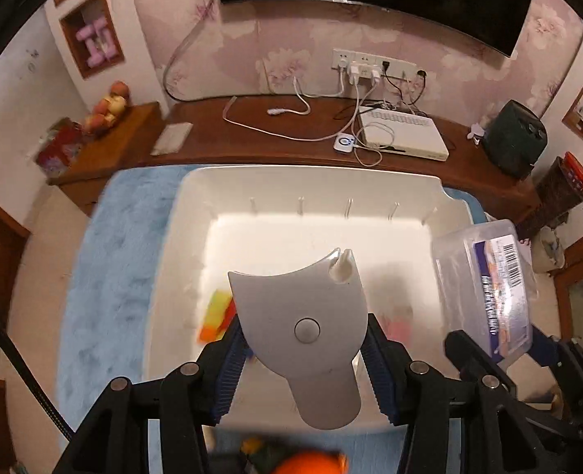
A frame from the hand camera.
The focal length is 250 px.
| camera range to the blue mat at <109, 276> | 29 centimetres |
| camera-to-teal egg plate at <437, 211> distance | No teal egg plate in this image |
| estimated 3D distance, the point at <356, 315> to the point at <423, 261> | 23 centimetres |
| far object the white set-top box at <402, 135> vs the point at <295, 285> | The white set-top box at <402, 135> |
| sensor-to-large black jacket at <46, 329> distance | Not in frame |
